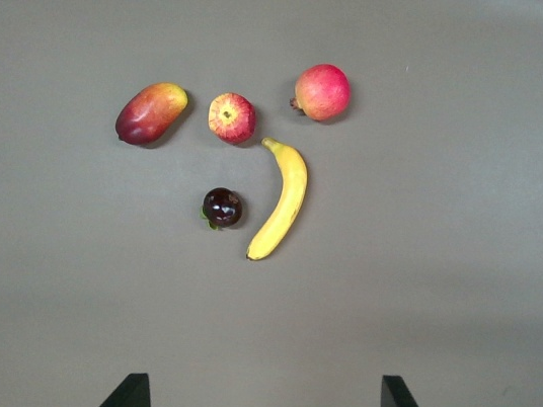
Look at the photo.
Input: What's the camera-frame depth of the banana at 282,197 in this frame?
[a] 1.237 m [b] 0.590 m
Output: b
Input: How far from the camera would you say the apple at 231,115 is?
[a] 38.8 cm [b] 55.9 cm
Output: b
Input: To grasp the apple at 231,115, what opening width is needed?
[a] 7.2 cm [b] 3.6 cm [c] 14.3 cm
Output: a
